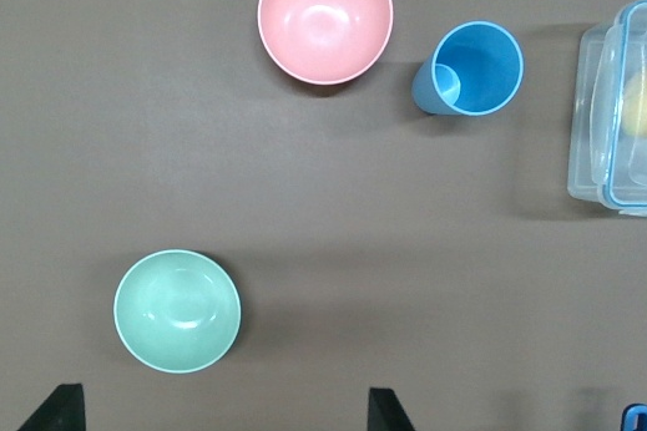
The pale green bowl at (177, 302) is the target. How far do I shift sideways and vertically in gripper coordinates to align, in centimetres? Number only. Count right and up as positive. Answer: -8.4, -7.8
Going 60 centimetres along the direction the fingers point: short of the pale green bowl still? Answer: no
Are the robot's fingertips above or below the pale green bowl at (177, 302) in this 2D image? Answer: below
